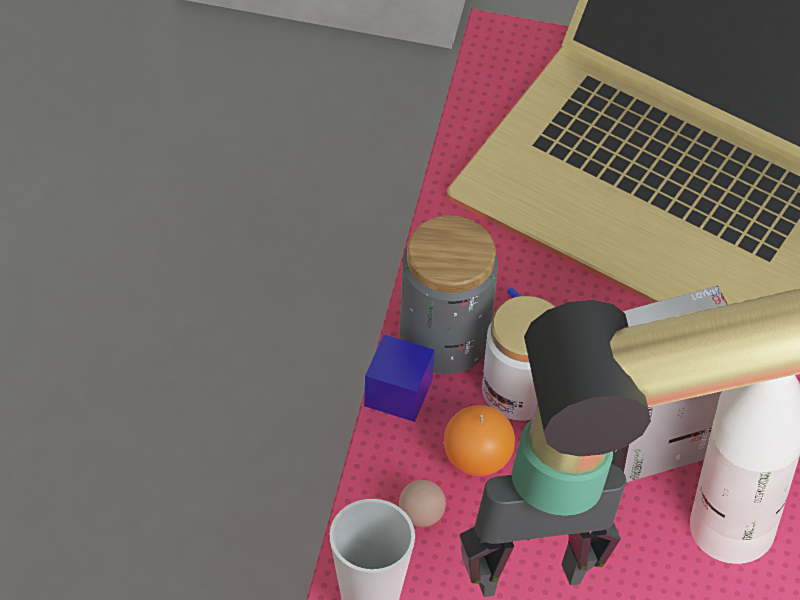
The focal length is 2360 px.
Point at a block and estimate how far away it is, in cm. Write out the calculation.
Position in the image: (399, 378)
Edge pixels: (387, 413), (410, 342)
Size in pixels = sqrt((410 - 387)^2 + (413 - 342)^2) = 75 px
Actual size ≈ 6.9 cm
Depth = focal length * actual size / size in pixels = 2360 * 6.9 / 75 = 217.1 cm
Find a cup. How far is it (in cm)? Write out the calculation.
Position in the image: (371, 547)
Edge pixels: (332, 549), (412, 549)
Size in pixels = 412 - 332 = 80 px
Actual size ≈ 6.8 cm
Depth = focal length * actual size / size in pixels = 2360 * 6.8 / 80 = 200.6 cm
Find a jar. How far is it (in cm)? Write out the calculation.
Position in the image: (449, 291)
Edge pixels: (401, 292), (494, 297)
Size in pixels = sqrt((494 - 401)^2 + (297 - 292)^2) = 93 px
Actual size ≈ 8.3 cm
Depth = focal length * actual size / size in pixels = 2360 * 8.3 / 93 = 210.6 cm
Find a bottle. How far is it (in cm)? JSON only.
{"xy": [747, 470], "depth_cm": 195.1}
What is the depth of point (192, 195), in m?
3.153
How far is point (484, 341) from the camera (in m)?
2.164
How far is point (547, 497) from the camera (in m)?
1.748
